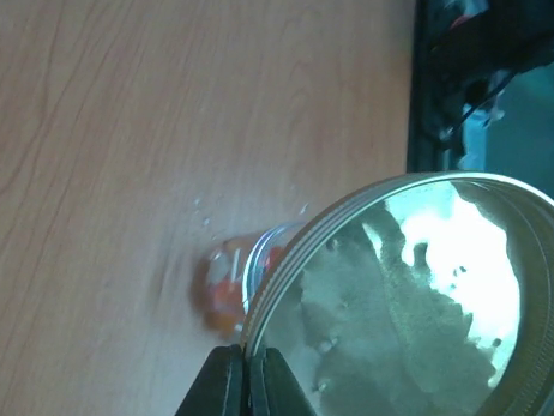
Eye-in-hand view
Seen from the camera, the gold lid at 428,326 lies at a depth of 11.5 centimetres.
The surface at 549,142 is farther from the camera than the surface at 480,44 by 20.1 centimetres.
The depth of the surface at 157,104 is 31.6 centimetres.
